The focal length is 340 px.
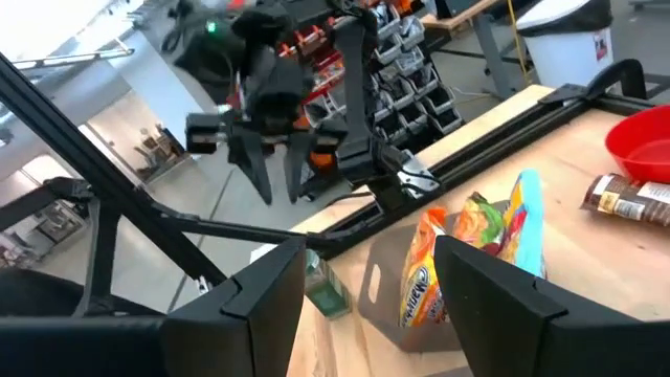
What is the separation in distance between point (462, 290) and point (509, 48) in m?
3.097

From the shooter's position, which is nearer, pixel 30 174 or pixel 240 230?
pixel 240 230

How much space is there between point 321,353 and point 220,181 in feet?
14.215

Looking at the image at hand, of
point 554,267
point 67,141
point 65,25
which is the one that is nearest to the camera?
point 554,267

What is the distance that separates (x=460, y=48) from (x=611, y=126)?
3.907 m

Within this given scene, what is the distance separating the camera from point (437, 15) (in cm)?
207.2

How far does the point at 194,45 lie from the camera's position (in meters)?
0.351

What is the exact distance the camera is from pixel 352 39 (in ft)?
1.947

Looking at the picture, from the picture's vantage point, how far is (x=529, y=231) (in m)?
0.284

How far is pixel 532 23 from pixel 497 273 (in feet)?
6.990

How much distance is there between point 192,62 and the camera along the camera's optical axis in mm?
360

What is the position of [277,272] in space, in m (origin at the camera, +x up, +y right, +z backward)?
(-0.018, -0.013, -0.077)

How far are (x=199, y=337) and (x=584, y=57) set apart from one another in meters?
2.276

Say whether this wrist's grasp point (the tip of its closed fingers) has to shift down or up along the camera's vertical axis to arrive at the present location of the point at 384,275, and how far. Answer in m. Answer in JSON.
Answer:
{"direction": "down", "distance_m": 0.089}

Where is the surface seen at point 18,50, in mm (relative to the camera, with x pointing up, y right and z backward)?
(1411, -3207, -3391)

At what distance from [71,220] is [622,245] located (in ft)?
18.073

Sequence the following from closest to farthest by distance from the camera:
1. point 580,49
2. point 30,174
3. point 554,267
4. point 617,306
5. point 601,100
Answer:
1. point 617,306
2. point 554,267
3. point 601,100
4. point 580,49
5. point 30,174

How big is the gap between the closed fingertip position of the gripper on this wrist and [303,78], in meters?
0.292

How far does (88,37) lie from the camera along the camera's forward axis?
4.134 metres

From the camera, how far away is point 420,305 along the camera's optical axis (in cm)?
36.3

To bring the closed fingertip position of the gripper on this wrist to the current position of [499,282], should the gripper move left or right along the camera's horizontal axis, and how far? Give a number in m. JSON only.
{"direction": "right", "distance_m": 0.024}

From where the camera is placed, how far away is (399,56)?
6.627 ft

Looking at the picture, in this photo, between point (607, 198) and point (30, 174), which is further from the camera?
point (30, 174)

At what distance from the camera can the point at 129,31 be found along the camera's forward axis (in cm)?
444.4

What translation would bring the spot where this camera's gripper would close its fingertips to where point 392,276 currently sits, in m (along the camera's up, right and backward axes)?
(-0.091, 0.060, -0.323)

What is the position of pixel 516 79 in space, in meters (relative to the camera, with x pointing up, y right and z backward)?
(0.833, 1.342, -2.508)
